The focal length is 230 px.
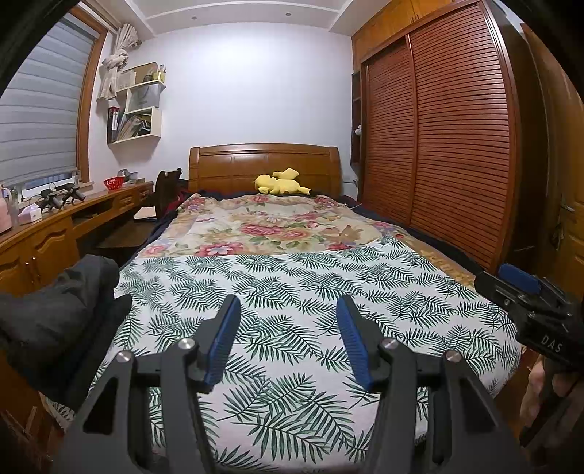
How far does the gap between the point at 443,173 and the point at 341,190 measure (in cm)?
137.1

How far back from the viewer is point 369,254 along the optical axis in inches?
35.03

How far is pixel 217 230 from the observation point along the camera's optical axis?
120.4cm

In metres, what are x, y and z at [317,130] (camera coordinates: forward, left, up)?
(2.091, -0.282, 1.150)

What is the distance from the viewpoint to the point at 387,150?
1466 mm

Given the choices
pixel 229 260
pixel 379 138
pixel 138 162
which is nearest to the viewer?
pixel 229 260

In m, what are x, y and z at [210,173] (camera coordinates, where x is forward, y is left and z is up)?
(1.953, 0.747, 0.650)

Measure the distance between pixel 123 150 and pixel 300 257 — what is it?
225.2 centimetres

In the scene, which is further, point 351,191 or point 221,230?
point 351,191

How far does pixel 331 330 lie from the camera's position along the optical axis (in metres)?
0.476

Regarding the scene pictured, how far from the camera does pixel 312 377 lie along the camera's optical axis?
1.108ft

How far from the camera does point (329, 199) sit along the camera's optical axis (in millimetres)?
1952

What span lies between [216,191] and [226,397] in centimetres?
176.6

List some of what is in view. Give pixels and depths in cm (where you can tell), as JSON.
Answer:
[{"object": "palm-leaf sheet", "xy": [292, 292], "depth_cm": 64.3}, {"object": "floral quilt", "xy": [277, 226], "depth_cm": 129.4}, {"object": "yellow plush toy", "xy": [281, 182], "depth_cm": 193.1}, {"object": "dark grey garment", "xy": [55, 314]}]

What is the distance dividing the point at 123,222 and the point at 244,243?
4.224 feet

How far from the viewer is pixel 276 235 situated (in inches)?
45.13

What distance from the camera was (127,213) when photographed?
1.549 m

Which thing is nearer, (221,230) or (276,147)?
(221,230)
